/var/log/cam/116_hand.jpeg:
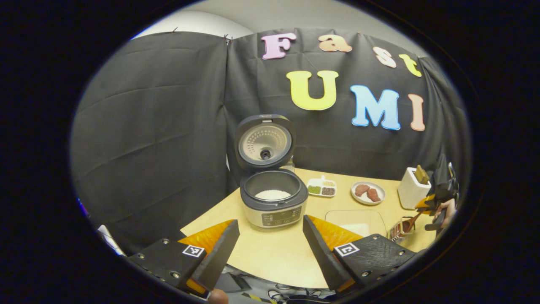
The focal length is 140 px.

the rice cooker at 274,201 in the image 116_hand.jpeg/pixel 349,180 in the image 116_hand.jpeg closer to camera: the rice cooker at 274,201 in the image 116_hand.jpeg
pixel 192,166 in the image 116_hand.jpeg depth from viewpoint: 84.8 cm
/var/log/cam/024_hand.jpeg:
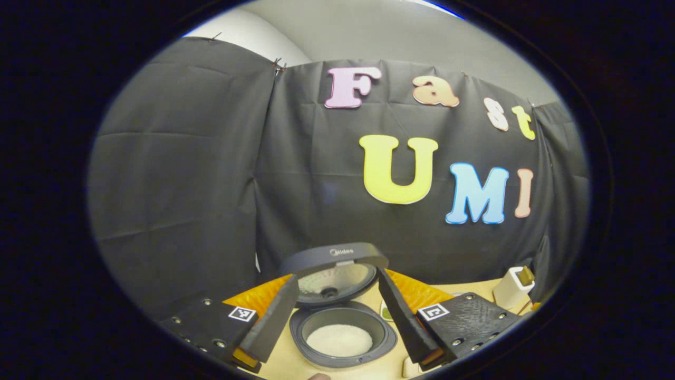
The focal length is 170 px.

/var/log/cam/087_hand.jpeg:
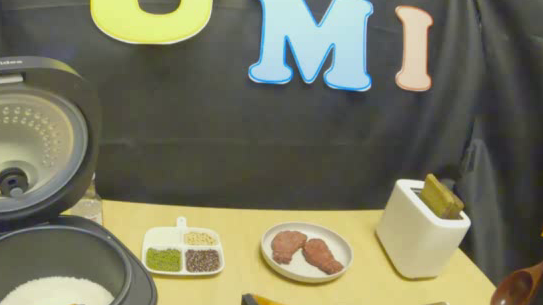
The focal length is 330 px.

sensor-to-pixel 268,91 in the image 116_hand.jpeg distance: 89.5 cm
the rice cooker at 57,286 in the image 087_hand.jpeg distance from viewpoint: 36.9 cm
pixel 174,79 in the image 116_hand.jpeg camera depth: 60.4 cm
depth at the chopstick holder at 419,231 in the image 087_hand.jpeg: 64.4 cm
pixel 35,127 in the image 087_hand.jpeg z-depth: 30.9 cm
